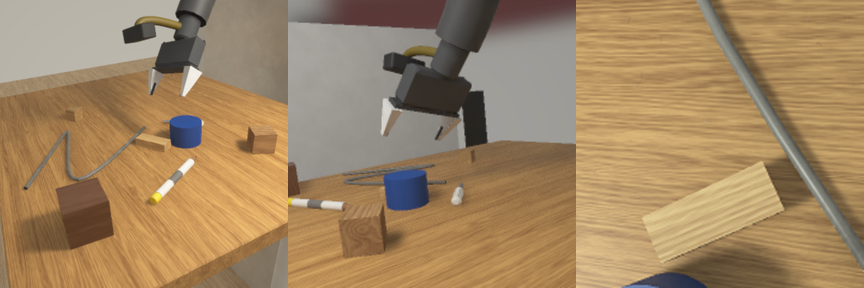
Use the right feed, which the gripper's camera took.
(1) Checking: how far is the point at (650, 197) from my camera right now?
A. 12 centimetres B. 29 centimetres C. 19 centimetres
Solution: C. 19 centimetres
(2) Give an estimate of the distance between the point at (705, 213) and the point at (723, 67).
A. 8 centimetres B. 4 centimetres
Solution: A. 8 centimetres
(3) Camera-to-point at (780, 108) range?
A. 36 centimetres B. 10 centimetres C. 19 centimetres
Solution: C. 19 centimetres
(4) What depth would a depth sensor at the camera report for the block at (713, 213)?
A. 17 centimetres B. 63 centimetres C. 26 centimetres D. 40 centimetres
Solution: A. 17 centimetres
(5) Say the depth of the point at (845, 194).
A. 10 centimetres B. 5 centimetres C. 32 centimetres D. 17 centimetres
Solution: D. 17 centimetres
